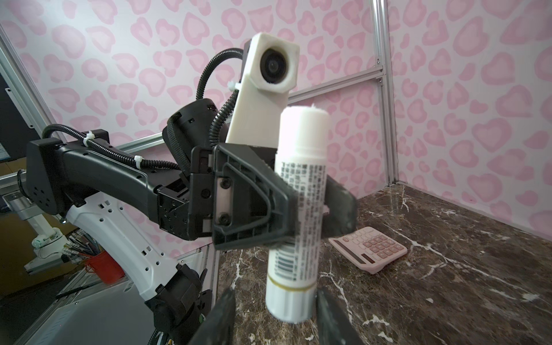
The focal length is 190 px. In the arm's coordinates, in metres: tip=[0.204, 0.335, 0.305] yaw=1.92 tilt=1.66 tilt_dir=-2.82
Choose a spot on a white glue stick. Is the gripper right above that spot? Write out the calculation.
White glue stick: at (302, 156)
Spot straight below the gripper: (272, 283)
Gap right in the image ≈ 0.029 m
Gap up in the image ≈ 0.012 m
Image right, in the arm's axes = (cos(yaw), sin(yaw)) = (cos(1.92), sin(1.92)) = (-0.342, 0.940)
Image up, in the arm's axes = (-sin(yaw), cos(yaw)) = (-0.940, -0.342)
Move = gap right × image right + gap up × image up = 0.029 × (-0.342, 0.940) + 0.012 × (-0.940, -0.342) = (-0.021, 0.023) m
New position = tip + move = (0.204, 0.335) + (-0.021, 0.023) = (0.183, 0.358) m
Distance to move = √((-0.021)² + 0.023²) = 0.031 m
Lined up (within 0.02 m)? 0.031 ≥ 0.02, so no
